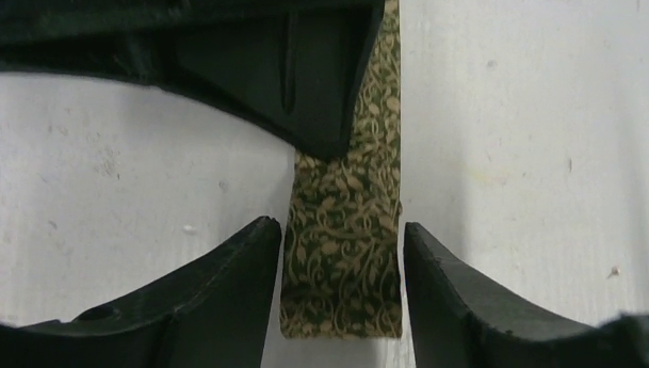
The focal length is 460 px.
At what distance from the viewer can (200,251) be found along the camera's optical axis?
0.183m

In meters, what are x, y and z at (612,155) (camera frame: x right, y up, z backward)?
(0.132, 0.013, -0.202)

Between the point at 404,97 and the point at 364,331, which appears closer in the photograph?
the point at 364,331

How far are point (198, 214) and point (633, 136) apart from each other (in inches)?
7.78

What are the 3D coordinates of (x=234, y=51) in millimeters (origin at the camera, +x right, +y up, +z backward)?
(-25, 37, -131)

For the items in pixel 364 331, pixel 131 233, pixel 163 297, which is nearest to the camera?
pixel 163 297

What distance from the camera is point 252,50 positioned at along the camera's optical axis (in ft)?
0.431

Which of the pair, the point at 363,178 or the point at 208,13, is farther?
the point at 363,178

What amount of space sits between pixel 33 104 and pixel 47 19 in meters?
0.109

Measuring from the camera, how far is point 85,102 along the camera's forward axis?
19.0 centimetres

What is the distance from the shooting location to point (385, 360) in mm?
180

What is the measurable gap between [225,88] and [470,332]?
102 mm

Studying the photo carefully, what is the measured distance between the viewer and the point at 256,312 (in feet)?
0.396

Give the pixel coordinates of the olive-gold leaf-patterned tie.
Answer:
(347, 193)

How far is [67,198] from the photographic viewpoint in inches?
7.20

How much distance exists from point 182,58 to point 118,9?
1.15 inches

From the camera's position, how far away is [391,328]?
151mm

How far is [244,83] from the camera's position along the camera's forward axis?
0.139 metres
